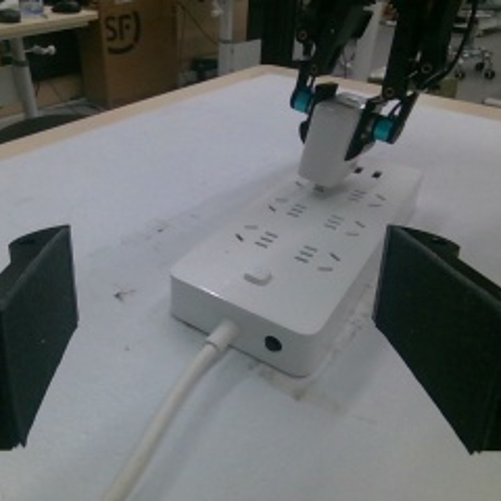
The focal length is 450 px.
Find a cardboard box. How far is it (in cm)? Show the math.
Pixel: (126, 42)
Edge pixels: (82, 53), (176, 53)
Size in the image = 176 - 82 = 94 px
Physical size ≈ 58.2 cm
Depth = focal length · physical size / size in the image = 450 · 58.2 / 94 = 278.6 cm
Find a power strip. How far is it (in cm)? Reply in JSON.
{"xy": [282, 270], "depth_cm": 24.7}
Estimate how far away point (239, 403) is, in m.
0.21
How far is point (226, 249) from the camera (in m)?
0.26
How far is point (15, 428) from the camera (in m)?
0.08
